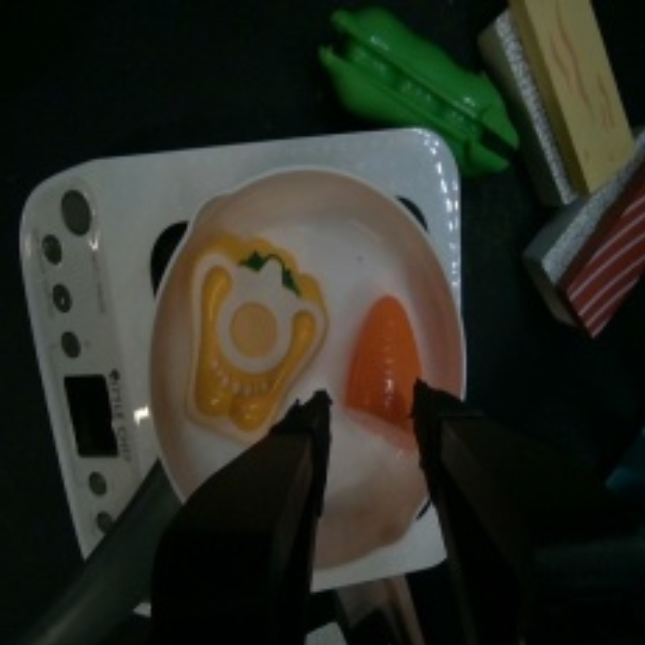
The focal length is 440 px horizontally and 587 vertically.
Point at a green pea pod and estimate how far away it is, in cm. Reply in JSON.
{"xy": [431, 87], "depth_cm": 17.6}
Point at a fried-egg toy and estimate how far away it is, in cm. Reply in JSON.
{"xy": [241, 333], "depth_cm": 16.6}
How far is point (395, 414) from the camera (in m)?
0.169
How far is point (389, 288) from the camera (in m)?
0.178
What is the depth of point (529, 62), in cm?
18.3
